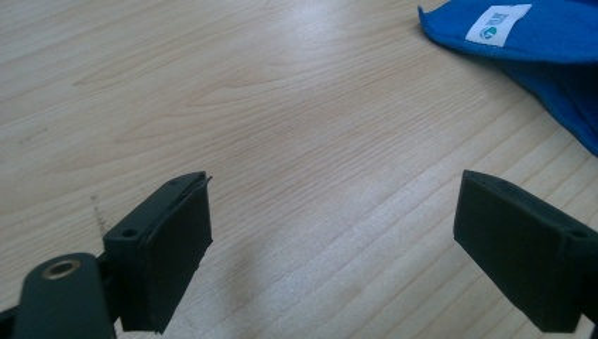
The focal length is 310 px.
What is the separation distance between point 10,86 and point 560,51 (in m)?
0.293

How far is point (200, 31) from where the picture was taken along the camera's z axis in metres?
0.197

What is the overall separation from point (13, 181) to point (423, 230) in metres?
0.190

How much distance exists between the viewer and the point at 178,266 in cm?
7.5

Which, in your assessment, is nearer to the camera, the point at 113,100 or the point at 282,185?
the point at 282,185

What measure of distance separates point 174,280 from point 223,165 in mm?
77

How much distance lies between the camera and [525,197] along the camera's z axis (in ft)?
0.245

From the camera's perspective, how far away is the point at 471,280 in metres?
0.115

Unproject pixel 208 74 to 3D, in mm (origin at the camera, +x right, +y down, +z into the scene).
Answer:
(-53, -55, 177)

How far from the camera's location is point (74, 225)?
0.436 feet

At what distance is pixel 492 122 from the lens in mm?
152

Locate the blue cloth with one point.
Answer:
(550, 64)

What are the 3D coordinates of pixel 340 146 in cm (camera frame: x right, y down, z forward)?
(2.0, -1.1, 14.8)

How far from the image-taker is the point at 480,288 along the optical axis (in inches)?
4.48

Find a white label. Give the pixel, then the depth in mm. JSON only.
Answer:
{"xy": [498, 23], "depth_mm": 170}

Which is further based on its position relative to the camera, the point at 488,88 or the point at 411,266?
the point at 488,88

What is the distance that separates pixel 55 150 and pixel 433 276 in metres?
0.186

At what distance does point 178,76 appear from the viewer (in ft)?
0.579

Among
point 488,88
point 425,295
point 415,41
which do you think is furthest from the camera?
point 415,41
